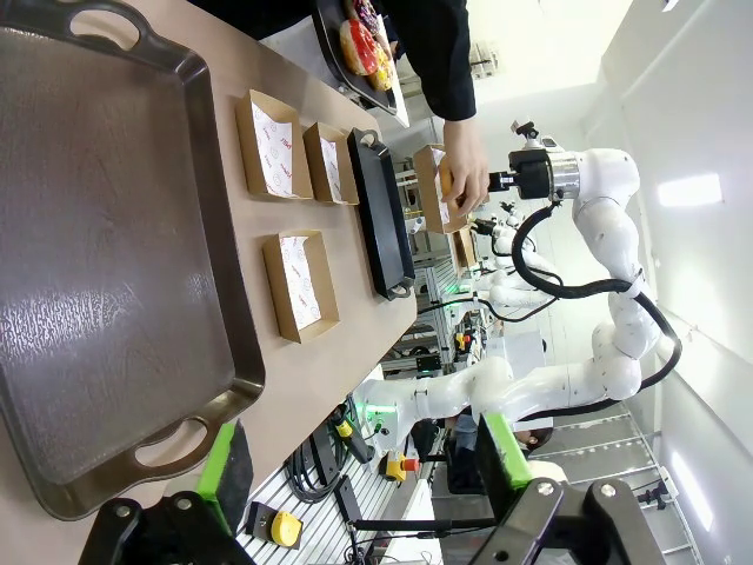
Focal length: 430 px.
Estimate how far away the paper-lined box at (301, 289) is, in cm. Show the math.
Actual size: about 15.5 cm
Edge pixels: (289, 230), (312, 338)
Size in the image = sqrt((312 - 289)^2 + (338 - 230)^2) = 110 px
Distance = focal length * actual size / size in the image = 430 * 15.5 / 110 = 60.6 cm
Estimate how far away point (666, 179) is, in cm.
282.5
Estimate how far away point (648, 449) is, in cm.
362.9
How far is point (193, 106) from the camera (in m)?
0.409
